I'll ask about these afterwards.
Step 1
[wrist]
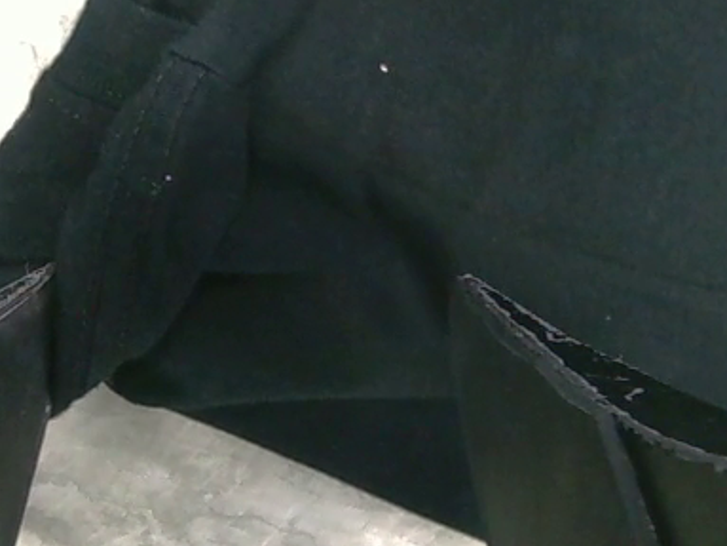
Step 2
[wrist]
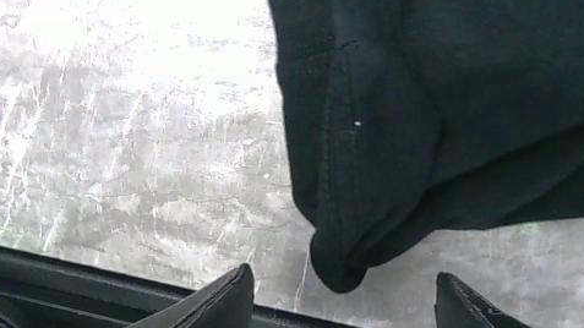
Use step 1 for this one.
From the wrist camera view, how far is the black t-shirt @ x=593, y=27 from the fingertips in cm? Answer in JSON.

{"value_cm": 9.6}

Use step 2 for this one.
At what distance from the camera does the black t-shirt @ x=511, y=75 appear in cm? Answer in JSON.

{"value_cm": 14.0}

